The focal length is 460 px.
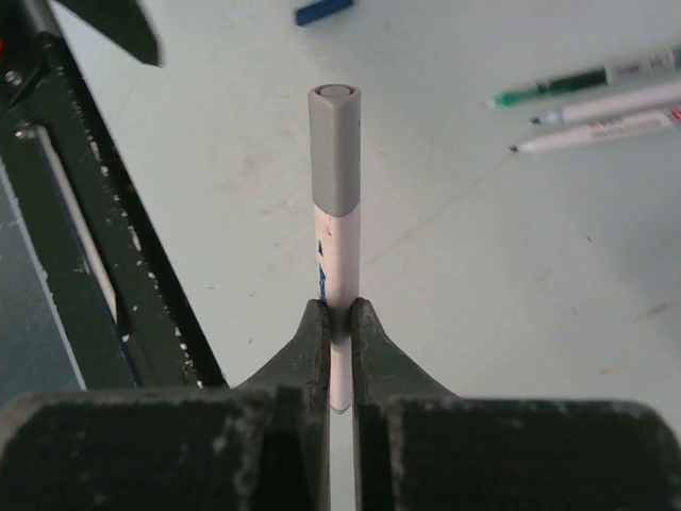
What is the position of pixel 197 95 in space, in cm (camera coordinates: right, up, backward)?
(-11.6, 12.9, -37.0)

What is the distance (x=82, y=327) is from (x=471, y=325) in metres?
0.344

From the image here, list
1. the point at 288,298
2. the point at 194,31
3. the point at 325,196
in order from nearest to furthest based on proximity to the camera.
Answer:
the point at 325,196 < the point at 288,298 < the point at 194,31

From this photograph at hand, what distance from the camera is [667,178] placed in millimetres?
233

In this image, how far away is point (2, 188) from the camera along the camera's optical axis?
47.5 cm

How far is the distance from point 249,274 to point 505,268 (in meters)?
0.182

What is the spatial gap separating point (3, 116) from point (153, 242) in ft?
0.819

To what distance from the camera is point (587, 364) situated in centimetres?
24.7

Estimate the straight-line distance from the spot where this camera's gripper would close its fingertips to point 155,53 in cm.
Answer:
14.9

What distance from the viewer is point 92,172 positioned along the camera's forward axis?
0.420 metres

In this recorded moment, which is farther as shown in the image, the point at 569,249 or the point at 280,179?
the point at 280,179

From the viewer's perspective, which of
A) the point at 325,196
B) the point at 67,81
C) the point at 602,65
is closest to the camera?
the point at 325,196

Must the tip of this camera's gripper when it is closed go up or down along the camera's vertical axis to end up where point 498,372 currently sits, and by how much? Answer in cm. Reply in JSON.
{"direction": "down", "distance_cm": 5.0}

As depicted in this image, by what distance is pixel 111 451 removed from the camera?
1.29 inches

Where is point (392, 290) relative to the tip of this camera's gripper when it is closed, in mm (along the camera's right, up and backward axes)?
(33, -4, -146)

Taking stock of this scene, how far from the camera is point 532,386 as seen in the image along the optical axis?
0.258m

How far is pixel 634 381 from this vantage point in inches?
9.33

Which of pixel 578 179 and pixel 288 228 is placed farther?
pixel 288 228

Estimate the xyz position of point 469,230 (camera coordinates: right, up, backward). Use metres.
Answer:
(0.078, 0.015, -0.275)

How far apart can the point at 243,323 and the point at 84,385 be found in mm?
184

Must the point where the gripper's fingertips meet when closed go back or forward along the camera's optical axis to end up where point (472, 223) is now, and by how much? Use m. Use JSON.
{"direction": "forward", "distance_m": 0.125}

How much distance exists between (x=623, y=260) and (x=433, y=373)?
0.124 meters

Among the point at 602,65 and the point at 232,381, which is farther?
the point at 232,381

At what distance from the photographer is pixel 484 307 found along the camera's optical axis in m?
0.271

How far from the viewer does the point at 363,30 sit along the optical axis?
1.012 ft

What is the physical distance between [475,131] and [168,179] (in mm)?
248

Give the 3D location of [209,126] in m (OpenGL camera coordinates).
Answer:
(-0.104, 0.103, -0.364)
